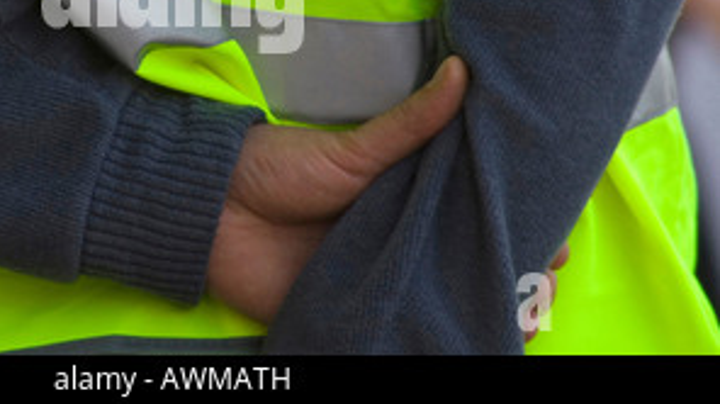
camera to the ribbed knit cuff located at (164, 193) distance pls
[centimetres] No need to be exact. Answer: About 93 centimetres.
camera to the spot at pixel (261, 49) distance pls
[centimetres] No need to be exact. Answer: About 101 centimetres.
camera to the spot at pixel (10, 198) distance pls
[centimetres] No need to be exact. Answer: About 93 centimetres.
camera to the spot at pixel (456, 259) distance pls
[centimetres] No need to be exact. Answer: About 93 centimetres.
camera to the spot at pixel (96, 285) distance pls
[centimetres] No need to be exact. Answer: About 98 centimetres.
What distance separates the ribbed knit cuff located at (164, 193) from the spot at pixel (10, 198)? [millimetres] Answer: It comes to 67 millimetres.
